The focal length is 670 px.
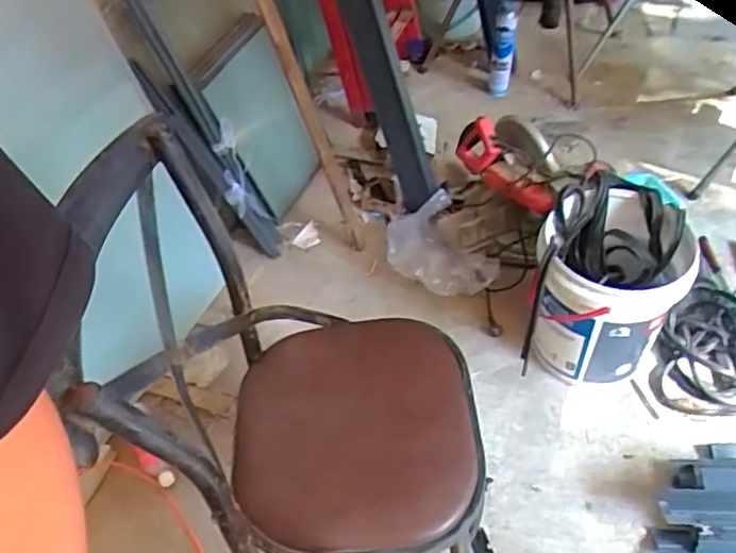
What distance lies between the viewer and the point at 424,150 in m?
2.166

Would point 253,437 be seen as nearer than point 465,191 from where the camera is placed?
Yes

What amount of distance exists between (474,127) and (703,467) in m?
0.967

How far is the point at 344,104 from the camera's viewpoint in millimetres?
2444

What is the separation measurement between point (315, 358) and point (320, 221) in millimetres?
947

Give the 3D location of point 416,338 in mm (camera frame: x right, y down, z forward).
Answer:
(83, 107, 1154)

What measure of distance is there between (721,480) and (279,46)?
1.341m

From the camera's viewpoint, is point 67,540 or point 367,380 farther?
point 367,380

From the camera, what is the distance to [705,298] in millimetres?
1702

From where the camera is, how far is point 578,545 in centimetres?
135.3

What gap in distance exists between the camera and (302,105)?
172.6cm

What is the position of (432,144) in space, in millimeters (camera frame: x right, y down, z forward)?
(207, -425, 2147)

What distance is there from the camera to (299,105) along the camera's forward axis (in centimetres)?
173.5

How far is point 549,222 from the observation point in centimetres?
149.1

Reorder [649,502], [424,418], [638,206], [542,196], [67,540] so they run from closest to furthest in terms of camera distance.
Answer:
[67,540]
[424,418]
[649,502]
[638,206]
[542,196]

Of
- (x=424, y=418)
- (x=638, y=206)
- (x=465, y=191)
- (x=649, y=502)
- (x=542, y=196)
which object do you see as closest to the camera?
(x=424, y=418)

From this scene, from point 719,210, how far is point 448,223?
884 mm

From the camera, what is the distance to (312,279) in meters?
1.883

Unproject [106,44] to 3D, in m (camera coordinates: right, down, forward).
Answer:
(-0.640, -0.569, 1.639)

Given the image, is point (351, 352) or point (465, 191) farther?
point (465, 191)

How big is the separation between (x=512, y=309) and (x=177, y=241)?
89.6cm

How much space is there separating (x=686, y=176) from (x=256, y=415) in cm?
163.0

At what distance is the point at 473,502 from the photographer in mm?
948
